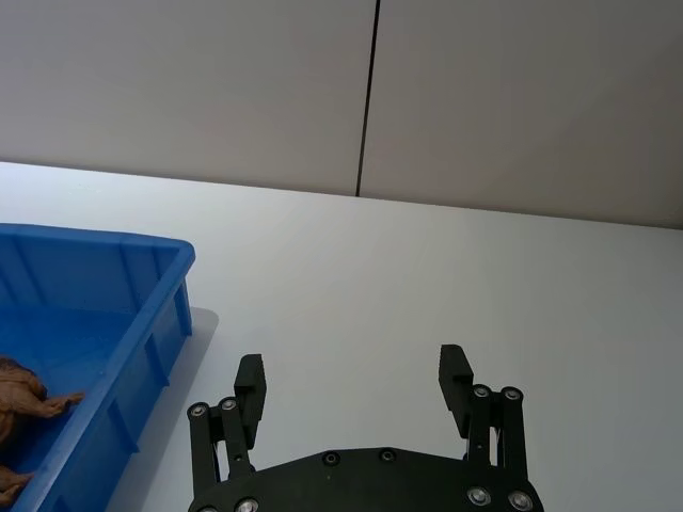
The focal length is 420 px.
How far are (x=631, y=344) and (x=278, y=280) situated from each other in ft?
1.006

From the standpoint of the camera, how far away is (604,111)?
0.454 m

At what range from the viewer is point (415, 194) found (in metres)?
0.532

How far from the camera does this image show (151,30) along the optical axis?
448mm

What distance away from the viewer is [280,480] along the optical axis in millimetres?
108

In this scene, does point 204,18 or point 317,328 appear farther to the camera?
point 204,18

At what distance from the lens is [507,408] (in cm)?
14.4

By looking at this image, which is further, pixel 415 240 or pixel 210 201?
pixel 210 201

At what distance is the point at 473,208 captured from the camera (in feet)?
1.767

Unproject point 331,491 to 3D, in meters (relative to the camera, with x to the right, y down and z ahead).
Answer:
(-0.002, 0.059, 0.104)

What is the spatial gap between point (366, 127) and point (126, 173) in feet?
1.045

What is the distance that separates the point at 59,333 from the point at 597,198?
0.580 metres

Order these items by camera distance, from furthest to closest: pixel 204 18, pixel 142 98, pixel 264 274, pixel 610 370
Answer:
pixel 142 98
pixel 204 18
pixel 264 274
pixel 610 370

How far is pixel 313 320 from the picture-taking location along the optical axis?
13.58 inches

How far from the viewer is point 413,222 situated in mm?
481

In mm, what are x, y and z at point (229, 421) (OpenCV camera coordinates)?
(-37, 56, 142)

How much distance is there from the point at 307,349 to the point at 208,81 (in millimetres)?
334

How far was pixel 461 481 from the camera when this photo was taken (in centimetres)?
10.5

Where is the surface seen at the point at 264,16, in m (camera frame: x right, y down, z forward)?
(-0.078, -0.248, 0.430)

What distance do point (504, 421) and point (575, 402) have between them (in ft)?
0.643

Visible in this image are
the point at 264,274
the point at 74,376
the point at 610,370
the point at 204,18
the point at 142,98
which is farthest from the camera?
the point at 142,98

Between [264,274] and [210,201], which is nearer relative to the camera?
[264,274]

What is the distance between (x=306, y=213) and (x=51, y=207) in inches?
10.97
